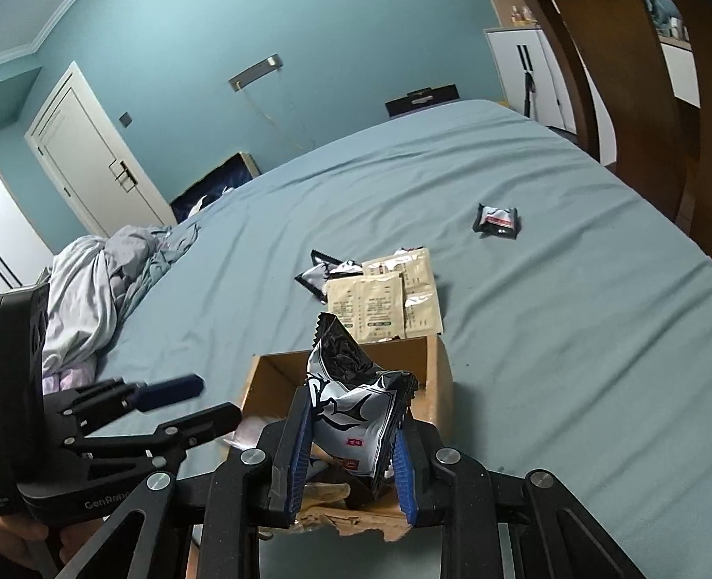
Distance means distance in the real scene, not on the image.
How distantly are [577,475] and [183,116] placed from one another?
2327 millimetres

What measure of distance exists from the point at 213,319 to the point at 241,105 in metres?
1.700

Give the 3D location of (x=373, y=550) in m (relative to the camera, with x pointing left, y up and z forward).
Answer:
(-0.016, -0.202, 0.188)

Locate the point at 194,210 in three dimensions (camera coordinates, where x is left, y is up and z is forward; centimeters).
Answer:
(97.1, 49.7, 172.5)

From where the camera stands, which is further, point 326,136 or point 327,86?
point 326,136

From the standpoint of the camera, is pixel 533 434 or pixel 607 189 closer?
pixel 533 434

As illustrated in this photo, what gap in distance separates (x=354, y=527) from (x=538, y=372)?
0.644ft

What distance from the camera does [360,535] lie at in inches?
7.92

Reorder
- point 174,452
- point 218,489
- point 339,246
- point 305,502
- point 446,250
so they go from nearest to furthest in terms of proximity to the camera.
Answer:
point 218,489 → point 174,452 → point 305,502 → point 446,250 → point 339,246

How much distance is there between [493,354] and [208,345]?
0.406 m

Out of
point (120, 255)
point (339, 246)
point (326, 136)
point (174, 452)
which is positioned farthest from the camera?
point (326, 136)

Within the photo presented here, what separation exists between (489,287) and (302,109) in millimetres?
1783

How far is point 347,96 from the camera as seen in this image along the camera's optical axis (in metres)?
1.620

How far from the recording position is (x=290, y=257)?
54.3 centimetres

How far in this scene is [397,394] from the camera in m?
0.100

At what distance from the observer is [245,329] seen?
449mm

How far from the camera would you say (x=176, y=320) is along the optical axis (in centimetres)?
56.3

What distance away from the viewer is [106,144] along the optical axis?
1.652 m

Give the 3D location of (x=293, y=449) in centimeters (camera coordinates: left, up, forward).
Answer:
(1.7, -4.2, 7.6)

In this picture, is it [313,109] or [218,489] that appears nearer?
[218,489]

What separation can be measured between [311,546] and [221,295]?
18.01 inches

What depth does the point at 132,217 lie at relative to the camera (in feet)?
6.740

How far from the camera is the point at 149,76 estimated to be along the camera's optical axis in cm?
141.3
